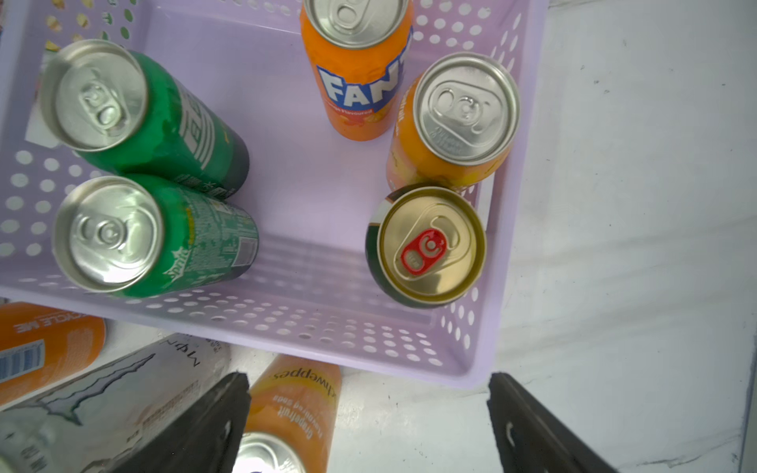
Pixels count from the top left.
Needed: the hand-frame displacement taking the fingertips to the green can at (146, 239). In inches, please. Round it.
4 inches left / 1 inch up / 2 inches forward
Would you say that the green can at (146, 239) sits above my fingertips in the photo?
yes
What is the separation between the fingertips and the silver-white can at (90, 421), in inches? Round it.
6 inches
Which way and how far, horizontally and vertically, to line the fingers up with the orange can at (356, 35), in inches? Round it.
0 inches left / 4 inches up
